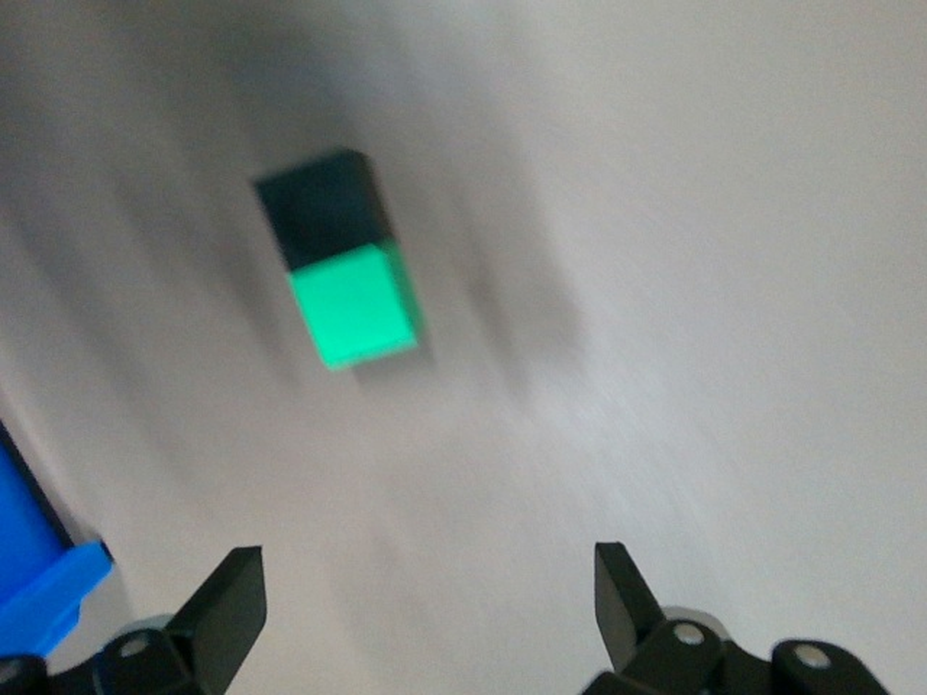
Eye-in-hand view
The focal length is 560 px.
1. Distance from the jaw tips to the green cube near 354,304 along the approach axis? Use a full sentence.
The along-axis distance from the fingertips to the green cube near 354,304 works out to 41 mm.
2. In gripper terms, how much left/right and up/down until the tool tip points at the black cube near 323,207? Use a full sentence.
The end effector points straight at the black cube near 323,207 after shifting 38 mm to the left and 104 mm up.
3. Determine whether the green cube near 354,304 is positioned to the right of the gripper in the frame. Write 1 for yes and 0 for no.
0
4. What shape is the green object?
A cube
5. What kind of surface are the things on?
A plain, pale grey surface
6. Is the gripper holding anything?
No, nothing is between its jaws.
